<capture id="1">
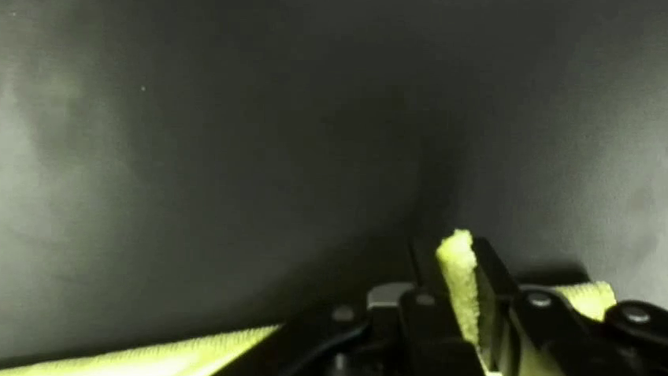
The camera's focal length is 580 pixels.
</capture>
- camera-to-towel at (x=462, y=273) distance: 15.9 centimeters
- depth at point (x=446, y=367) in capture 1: 9.5 centimeters
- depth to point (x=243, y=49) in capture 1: 20.0 centimeters
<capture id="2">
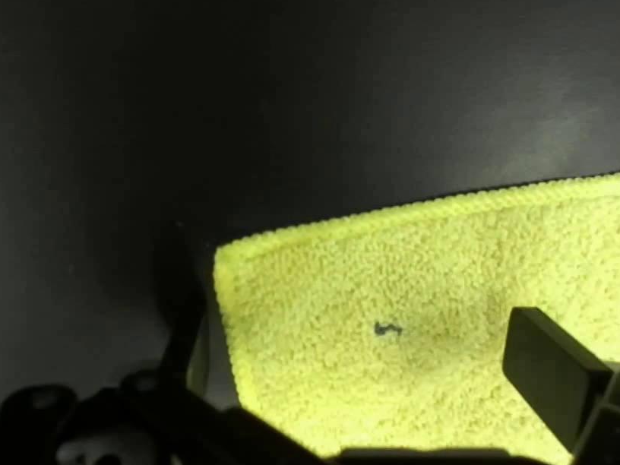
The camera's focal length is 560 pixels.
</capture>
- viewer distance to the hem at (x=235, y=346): 15.8 centimeters
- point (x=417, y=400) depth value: 17.7 centimeters
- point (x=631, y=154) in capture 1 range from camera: 19.3 centimeters
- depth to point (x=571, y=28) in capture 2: 15.6 centimeters
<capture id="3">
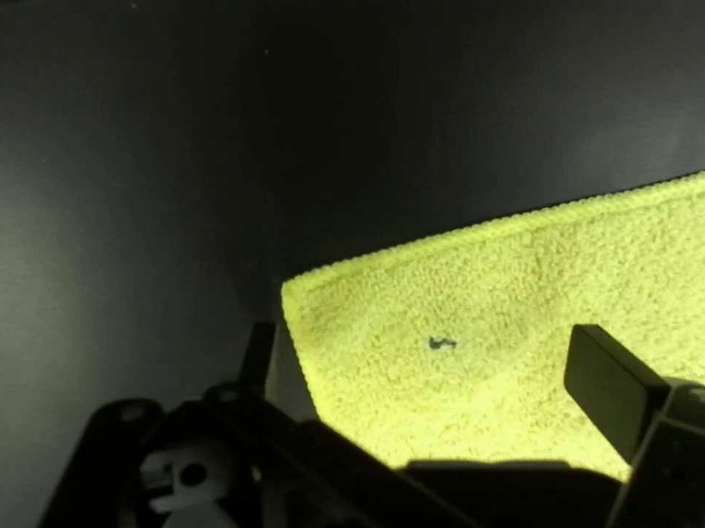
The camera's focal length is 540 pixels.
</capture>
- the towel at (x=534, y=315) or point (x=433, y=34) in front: point (x=433, y=34)
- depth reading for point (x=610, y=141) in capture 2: 17.1 centimeters
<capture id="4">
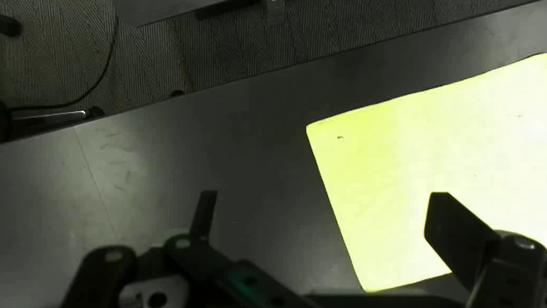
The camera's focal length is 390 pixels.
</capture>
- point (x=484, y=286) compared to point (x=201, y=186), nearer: point (x=484, y=286)
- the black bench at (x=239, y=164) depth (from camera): 61.9 centimeters
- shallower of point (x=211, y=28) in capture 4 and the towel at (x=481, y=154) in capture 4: the towel at (x=481, y=154) in capture 4
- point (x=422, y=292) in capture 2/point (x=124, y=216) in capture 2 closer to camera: point (x=124, y=216) in capture 2
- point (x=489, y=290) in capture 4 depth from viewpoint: 9.1 centimeters
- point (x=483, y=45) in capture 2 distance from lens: 15.2 centimeters
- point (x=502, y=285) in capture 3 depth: 17.7 centimeters
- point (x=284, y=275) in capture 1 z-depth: 21.4 centimeters
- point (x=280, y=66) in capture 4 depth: 134.0 centimeters
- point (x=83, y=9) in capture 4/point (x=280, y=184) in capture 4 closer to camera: point (x=280, y=184) in capture 4
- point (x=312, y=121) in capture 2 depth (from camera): 14.7 centimeters
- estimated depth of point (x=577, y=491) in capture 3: 9.2 centimeters
